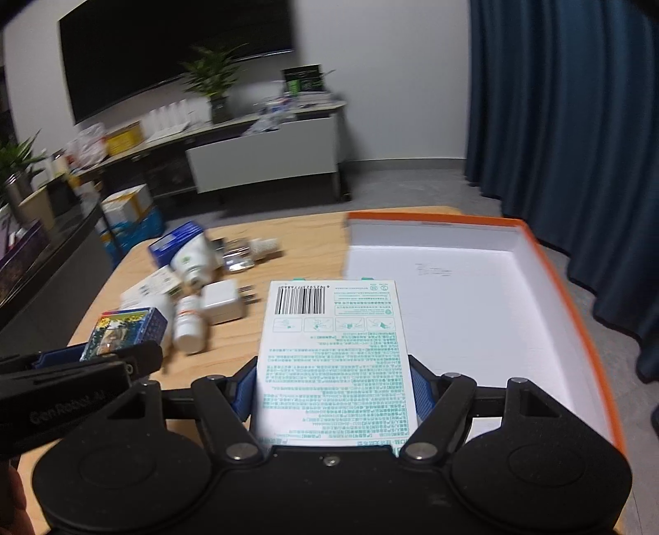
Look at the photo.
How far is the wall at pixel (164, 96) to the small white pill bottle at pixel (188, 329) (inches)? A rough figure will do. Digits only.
62
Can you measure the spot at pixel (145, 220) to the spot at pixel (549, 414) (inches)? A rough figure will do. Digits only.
58
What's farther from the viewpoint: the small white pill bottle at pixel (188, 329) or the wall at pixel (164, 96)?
wall
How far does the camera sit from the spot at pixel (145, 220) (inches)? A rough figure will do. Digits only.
46
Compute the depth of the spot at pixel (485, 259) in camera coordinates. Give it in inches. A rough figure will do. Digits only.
14
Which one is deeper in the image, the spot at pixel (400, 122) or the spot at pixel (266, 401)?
spot at pixel (400, 122)
